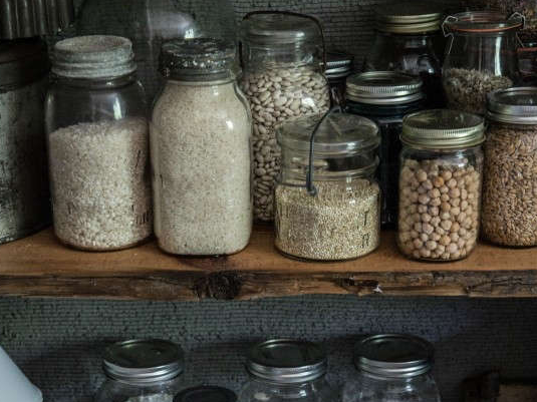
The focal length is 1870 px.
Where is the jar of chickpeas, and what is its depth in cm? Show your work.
Location: (440, 184)
Endpoints: (435, 260), (446, 108)
Size in pixels = sqrt((446 - 435)^2 + (260 - 108)^2) = 152 px
True size ≈ 12.0 cm
Distance = focal length * true size / size in pixels = 1870 * 12.0 / 152 = 147.6 cm
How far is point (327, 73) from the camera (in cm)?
155.6
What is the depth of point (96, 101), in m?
1.48
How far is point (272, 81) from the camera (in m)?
1.51
